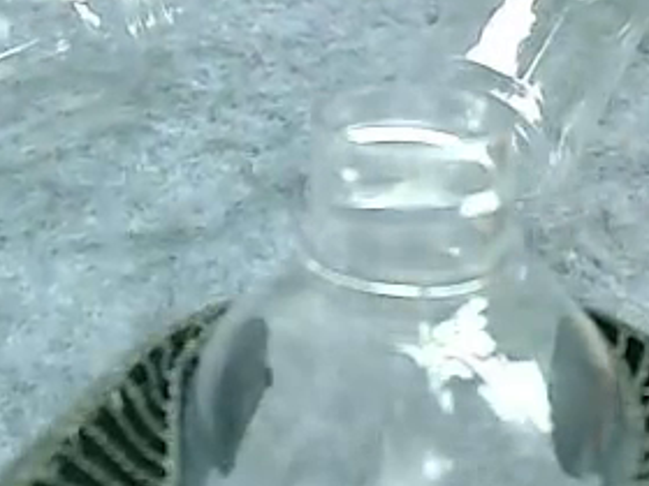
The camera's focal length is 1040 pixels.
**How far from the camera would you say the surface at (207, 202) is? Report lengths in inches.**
9.5 in.

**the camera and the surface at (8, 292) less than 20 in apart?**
Yes.

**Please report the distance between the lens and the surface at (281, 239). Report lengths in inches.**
9.2 in.

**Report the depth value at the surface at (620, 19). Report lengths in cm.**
25.8 cm.

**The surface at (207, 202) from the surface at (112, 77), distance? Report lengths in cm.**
5.0 cm.

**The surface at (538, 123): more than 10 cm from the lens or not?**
Yes.

